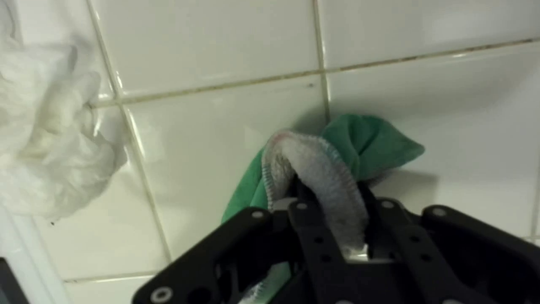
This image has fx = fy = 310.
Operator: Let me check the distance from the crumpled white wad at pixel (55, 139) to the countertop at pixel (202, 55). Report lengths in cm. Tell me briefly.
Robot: Close to 8.7cm.
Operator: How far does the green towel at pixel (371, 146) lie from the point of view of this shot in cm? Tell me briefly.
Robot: The green towel at pixel (371, 146) sits about 15.5cm away.
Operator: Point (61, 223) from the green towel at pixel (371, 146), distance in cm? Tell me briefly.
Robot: Roughly 19.8cm in a straight line.
